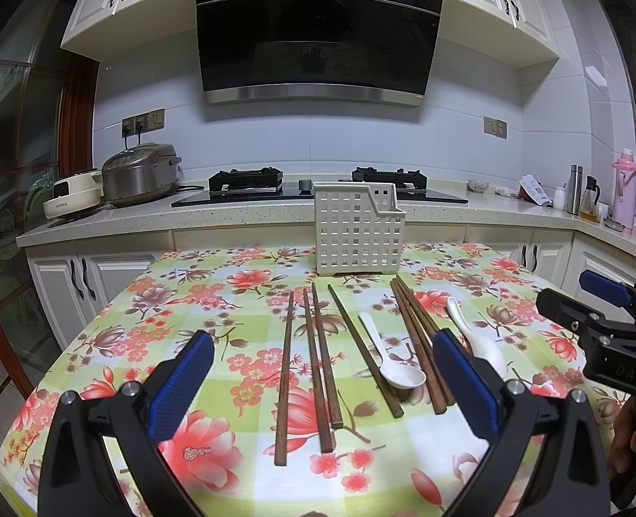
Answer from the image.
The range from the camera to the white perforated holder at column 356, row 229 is 16 inches.
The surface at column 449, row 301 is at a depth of 13 inches.
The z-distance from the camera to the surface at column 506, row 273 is 17 inches.
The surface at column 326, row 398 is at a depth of 8 inches.
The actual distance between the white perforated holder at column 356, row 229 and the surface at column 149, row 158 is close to 30 inches.
